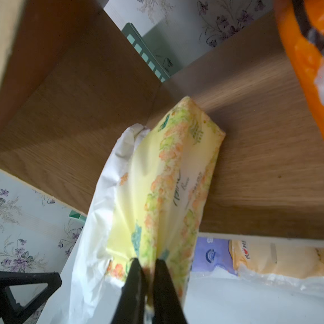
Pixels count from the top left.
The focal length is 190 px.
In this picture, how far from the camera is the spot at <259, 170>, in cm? Estimated at 13.6 centimetres.
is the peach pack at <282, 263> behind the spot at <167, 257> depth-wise Yes
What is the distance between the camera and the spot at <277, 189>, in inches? Roughly 4.8 inches from the viewpoint.
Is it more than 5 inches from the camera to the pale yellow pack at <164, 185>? No
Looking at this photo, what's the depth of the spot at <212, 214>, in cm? Depth: 14.3 centimetres.
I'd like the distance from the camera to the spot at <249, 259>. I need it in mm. That's 213 millimetres.
